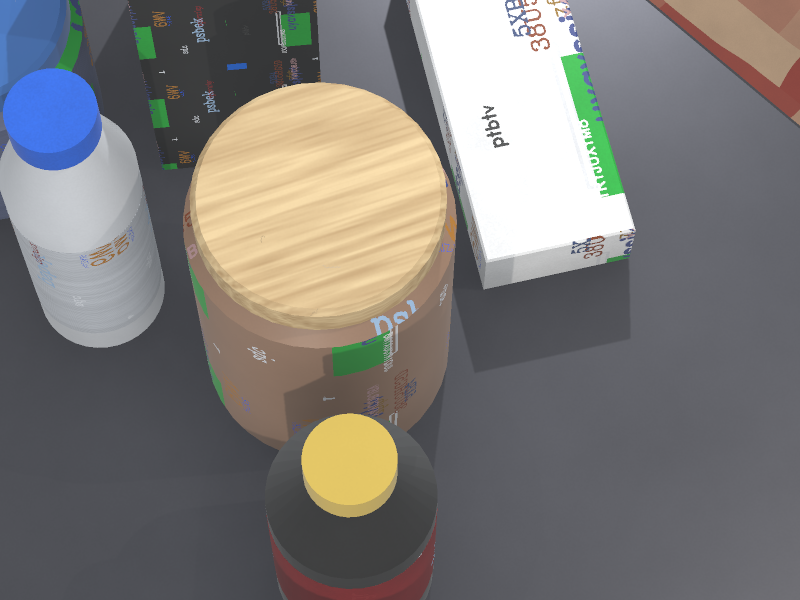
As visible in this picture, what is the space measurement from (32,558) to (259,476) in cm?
8.7

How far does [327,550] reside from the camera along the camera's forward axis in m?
0.767

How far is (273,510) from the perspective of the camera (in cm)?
77.8

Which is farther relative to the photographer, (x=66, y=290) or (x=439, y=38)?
(x=439, y=38)

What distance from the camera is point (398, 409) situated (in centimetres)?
84.6

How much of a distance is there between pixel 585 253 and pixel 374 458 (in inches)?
6.94

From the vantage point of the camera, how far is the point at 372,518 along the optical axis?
29.90 inches

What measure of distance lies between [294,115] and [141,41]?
79 mm

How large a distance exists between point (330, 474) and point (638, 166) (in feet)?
0.768

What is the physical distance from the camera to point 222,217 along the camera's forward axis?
0.761 meters

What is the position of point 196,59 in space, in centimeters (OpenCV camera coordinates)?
(-7.1, -8.4, 84.0)

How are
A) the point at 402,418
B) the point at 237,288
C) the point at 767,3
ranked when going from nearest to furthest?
the point at 237,288
the point at 402,418
the point at 767,3

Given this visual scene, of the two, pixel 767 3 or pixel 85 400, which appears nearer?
pixel 85 400

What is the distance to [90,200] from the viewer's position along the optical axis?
78.8cm

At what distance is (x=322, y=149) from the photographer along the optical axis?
0.770m

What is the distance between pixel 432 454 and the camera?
87.8cm

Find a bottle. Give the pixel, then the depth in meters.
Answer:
(352, 512), 0.750 meters

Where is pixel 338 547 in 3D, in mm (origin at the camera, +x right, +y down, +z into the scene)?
(-20, 79, 765)
